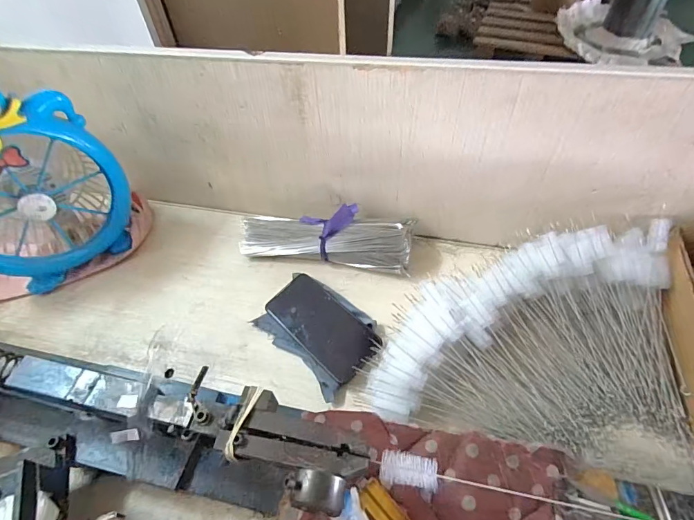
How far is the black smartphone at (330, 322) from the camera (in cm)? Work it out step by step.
Edge pixels: (285, 285), (364, 365)
True size parallel to the image plane ≈ 15.0 cm
Size in the image = √((364 − 285)² + (365 − 285)²) = 112 px
Focal length ≈ 390 px
Depth = focal length × true size / size in the image = 390 × 15.0 / 112 = 52.2 cm
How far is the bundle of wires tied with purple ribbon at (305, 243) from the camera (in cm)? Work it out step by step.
Edge pixels: (239, 243), (411, 247)
True size parallel to the image plane ≈ 26.1 cm
Size in the image = √((411 − 239)² + (247 − 243)²) = 172 px
Depth = focal length × true size / size in the image = 390 × 26.1 / 172 = 59.2 cm
